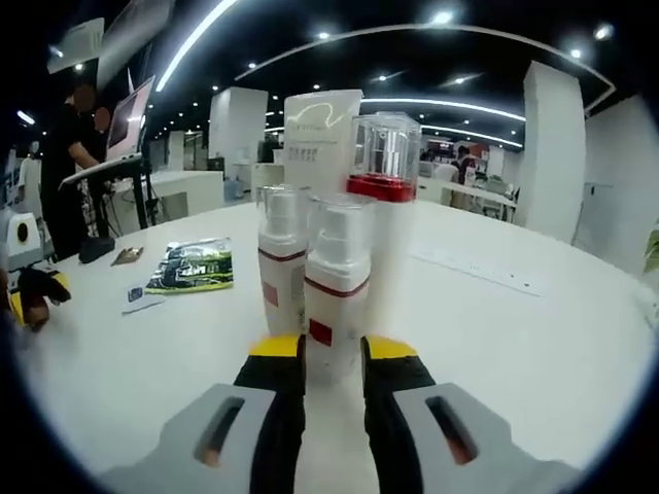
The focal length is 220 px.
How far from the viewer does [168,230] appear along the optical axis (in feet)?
1.226

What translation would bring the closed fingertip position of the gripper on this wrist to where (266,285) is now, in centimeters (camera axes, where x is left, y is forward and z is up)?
(5.6, 0.9, 2.6)

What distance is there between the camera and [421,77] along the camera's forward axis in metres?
2.872

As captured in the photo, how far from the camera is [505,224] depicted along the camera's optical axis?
2.011 ft

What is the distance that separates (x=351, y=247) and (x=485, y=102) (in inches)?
185.39

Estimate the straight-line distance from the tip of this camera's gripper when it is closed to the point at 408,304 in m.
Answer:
0.113

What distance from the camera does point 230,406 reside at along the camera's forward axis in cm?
4.9

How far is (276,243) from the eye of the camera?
12.4cm

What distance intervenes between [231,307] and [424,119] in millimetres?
5445

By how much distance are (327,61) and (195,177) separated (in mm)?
3166

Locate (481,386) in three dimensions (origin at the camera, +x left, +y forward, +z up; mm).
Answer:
(-114, 110, -112)

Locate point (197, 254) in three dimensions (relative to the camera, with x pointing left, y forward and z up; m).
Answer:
(0.205, 0.280, -0.021)

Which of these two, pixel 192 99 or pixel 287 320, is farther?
pixel 192 99

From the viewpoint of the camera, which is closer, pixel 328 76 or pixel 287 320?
pixel 287 320

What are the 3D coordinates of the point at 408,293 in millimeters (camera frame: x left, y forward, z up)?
(-85, 235, -61)

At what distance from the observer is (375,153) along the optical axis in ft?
0.384

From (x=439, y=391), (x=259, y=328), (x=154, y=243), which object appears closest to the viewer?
(x=439, y=391)

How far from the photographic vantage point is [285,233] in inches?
4.91

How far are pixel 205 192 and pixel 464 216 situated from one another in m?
1.952

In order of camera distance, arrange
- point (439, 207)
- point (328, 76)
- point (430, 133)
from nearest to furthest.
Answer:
point (439, 207), point (328, 76), point (430, 133)

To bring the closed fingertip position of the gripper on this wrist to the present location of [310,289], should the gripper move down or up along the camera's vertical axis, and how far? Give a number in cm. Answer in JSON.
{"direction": "up", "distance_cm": 3.2}

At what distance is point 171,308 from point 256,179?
3.606m

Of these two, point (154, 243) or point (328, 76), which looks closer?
point (154, 243)

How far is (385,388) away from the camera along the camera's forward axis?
0.208ft

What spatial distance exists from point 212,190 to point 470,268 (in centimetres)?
204.1

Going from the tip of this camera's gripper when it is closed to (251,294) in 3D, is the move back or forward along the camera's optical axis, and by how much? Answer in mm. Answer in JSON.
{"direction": "forward", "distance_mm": 88}

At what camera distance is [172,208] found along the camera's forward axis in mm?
1587
